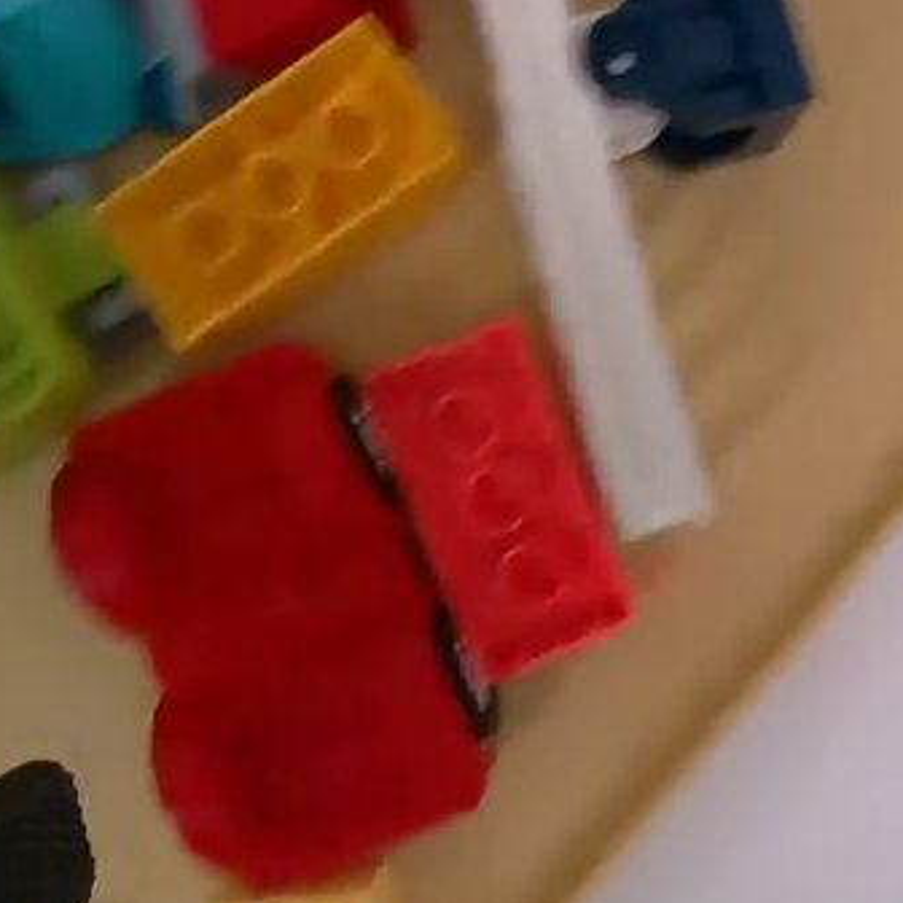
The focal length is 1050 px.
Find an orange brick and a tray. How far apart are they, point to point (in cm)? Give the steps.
Orange brick: pixel (286, 184), depth ~ 19.4 cm
Tray: pixel (890, 294), depth ~ 21.1 cm
Gap in the image plane ~ 11.8 cm
Depth gap = 21.1 - 19.4 = 1.7 cm
Total distance = sqrt(gap in the image plane**2 + depth gap**2) = sqrt(11.8**2 + 1.7**2) = 11.9 cm
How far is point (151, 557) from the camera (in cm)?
19.3
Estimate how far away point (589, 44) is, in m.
0.182
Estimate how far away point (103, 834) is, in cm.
21.7
